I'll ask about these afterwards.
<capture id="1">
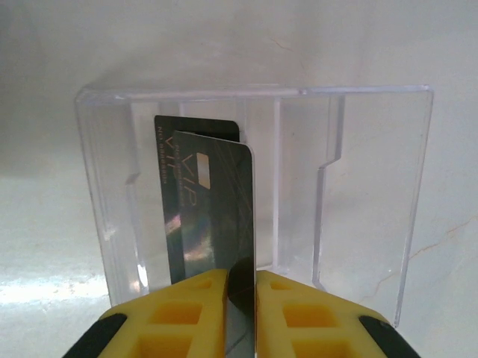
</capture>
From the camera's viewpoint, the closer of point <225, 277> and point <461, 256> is point <225, 277>.
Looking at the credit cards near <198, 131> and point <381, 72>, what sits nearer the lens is the credit cards near <198, 131>.
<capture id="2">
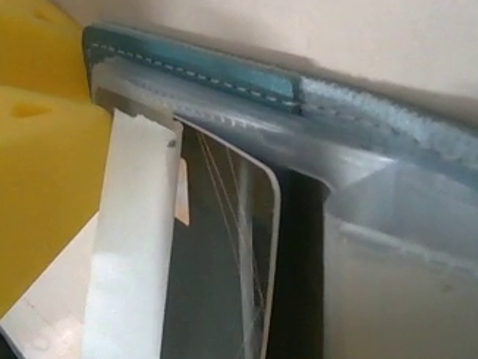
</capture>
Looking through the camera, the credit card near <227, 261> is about 3.5in away.
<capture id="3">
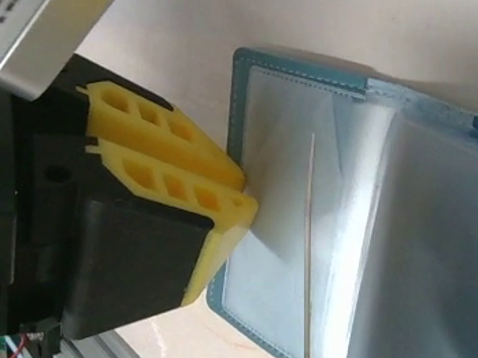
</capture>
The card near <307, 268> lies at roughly 7.0in from the camera.
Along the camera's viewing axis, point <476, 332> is 5.2in out.
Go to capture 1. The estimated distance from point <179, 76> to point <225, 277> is 3.5in.
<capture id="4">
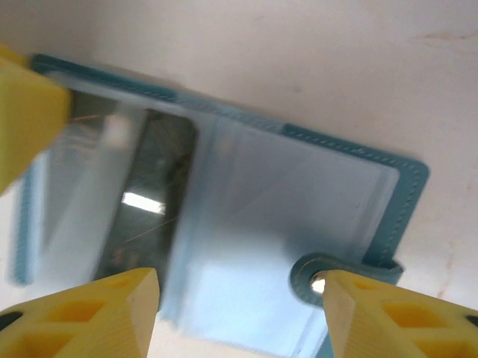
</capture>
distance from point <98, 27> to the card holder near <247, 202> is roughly 3.4in
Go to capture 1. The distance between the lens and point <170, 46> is 4.9in.
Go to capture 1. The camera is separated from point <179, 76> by 5.1in.
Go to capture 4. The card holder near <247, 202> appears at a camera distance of 4.7in.
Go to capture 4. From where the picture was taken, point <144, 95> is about 4.4in away.
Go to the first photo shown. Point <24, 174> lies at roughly 4.6in from the camera.
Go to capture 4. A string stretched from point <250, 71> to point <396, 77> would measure 2.1in.
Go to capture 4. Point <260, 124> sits 4.4in from the camera.
